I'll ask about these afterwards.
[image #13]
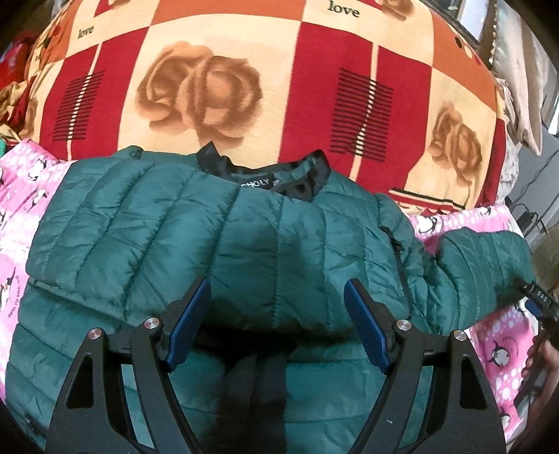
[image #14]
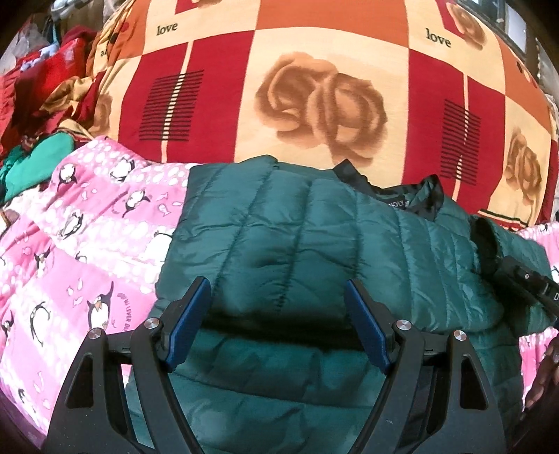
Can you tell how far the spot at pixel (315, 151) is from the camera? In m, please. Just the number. 0.294
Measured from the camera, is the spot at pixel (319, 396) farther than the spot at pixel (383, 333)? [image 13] Yes
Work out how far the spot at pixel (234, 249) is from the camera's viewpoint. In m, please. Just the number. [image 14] 0.155
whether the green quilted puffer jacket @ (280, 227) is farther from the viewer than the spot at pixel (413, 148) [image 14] No
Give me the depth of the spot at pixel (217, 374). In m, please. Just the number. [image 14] 0.112
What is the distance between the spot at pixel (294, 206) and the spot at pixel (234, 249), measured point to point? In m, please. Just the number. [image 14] 0.068
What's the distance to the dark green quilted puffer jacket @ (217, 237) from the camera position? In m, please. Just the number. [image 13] 0.159
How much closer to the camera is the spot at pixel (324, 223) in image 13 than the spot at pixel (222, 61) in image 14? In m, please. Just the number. 0.058
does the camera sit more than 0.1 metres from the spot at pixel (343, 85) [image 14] Yes
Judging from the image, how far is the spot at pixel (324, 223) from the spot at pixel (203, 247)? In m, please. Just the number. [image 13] 0.123
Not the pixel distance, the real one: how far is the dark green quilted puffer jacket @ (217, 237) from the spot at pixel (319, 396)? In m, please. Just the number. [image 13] 0.142
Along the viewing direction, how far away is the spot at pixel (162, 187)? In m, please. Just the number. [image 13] 0.178
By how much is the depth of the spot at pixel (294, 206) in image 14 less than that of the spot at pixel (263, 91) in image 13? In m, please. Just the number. 0.069
